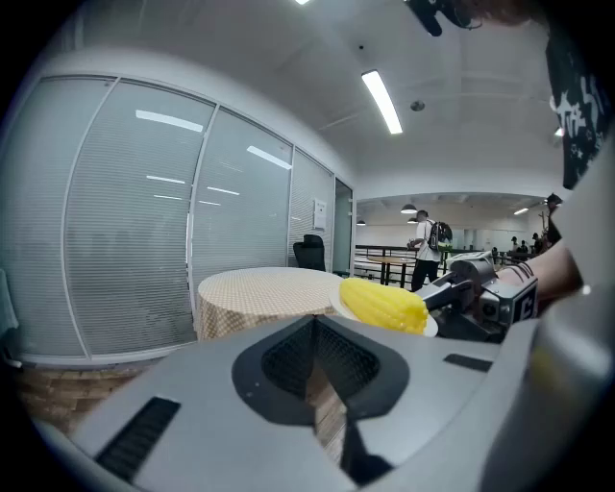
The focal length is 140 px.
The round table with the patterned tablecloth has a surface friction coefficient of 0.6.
Prompt: Tell me if the spot at pixel x=302, y=308 is farther away than the spot at pixel x=193, y=283. (Y/N)
Response: N.

Prompt: what depth is the spot at pixel x=193, y=252 at
A rough figure will do.
Response: Approx. 1021 millimeters.

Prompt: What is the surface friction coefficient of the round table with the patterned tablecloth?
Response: 0.6

Prompt: Order the tabletop located at x=258, y=287 and the spot at pixel x=271, y=131 by distance to the camera: which is closest?
Response: The tabletop located at x=258, y=287.

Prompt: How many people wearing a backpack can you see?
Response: I can see one person wearing a backpack.

Prompt: how much further back is the spot at pixel x=390, y=196 compared to the spot at pixel x=293, y=288
A rough figure will do.
Response: Approx. 2054 millimeters.

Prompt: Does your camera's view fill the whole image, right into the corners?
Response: No, the corners are dark because of the wide fisheye view.

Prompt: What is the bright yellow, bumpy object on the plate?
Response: An ear of corn

